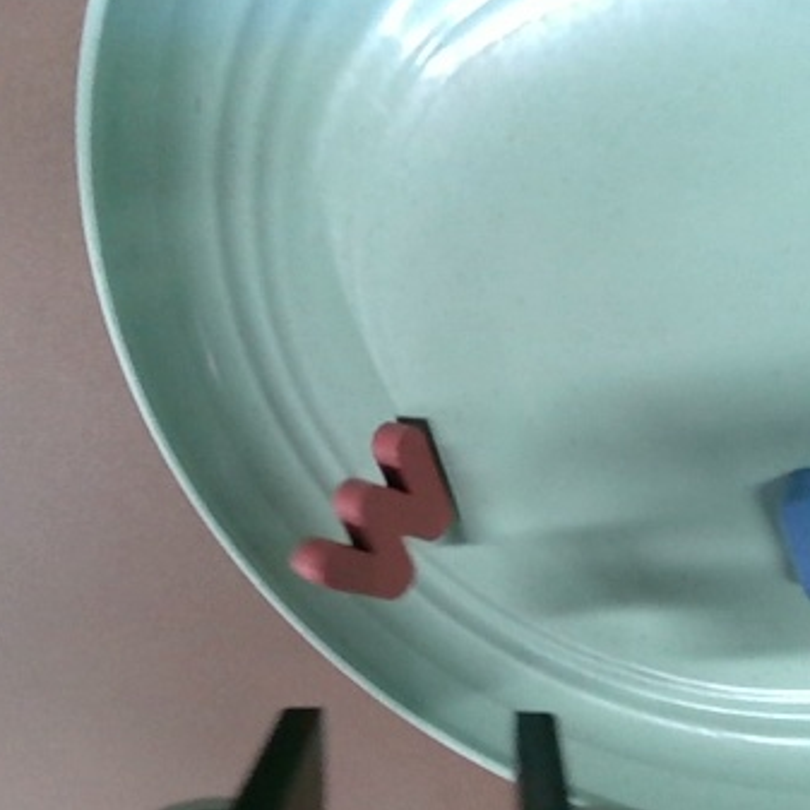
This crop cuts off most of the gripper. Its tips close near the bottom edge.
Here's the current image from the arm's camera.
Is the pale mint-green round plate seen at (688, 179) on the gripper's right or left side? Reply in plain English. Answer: Hmm, right.
